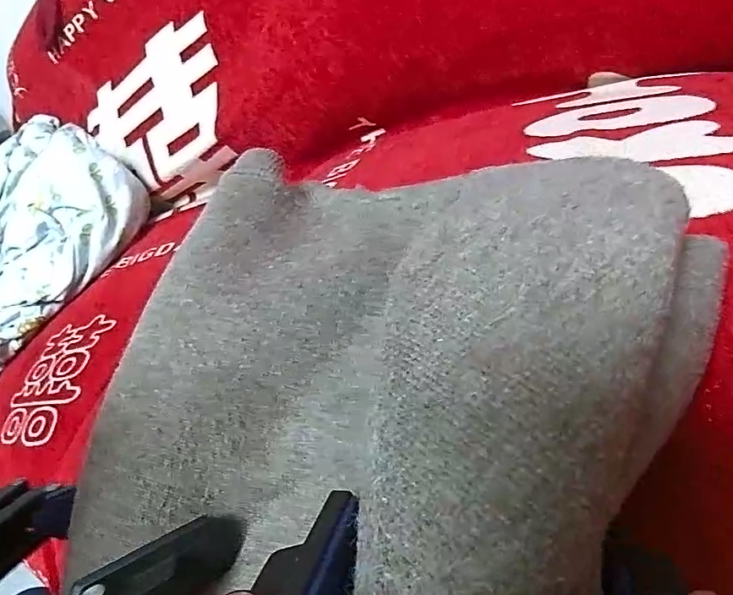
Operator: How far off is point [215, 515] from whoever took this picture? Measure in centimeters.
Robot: Approx. 13.6 cm.
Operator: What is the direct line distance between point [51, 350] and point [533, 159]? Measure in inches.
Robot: Approx. 23.2 in.
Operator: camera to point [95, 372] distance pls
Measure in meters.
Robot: Approx. 0.474 m.
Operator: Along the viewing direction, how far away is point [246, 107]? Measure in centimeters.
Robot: Approx. 57.5 cm.
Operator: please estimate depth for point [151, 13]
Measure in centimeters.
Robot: Approx. 63.2 cm.
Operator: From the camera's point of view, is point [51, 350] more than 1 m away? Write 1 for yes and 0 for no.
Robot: 0
